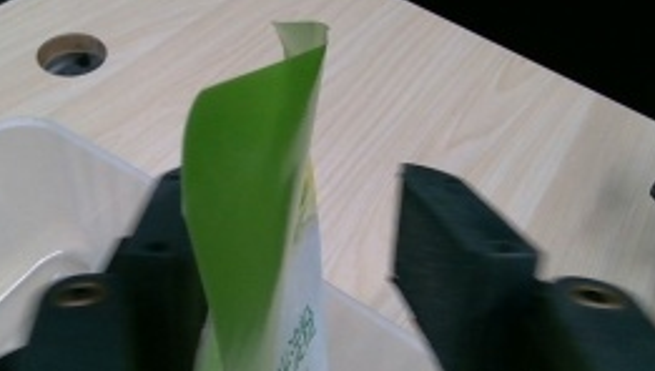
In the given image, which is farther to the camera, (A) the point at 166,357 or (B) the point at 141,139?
(B) the point at 141,139

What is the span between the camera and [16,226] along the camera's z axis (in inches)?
9.99

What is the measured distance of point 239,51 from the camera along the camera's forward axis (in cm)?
42.4

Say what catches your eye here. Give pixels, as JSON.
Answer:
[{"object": "green pouch", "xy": [259, 196]}]

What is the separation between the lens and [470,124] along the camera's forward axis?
1.374 feet

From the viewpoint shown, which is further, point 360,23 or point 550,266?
point 360,23

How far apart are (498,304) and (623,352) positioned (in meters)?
0.018

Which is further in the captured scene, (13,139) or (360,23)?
(360,23)

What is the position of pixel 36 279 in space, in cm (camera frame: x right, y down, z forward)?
(-15.3, 4.9, 27.0)

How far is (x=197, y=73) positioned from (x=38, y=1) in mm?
152

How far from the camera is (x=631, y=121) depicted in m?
0.458

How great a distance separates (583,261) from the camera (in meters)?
0.355

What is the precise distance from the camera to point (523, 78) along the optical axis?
466mm

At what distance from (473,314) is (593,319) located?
0.016 meters

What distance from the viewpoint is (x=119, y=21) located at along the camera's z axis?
0.422 m

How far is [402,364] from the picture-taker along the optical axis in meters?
0.203

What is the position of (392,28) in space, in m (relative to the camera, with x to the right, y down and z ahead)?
(0.054, -0.133, 0.478)

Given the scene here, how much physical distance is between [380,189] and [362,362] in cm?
16.2
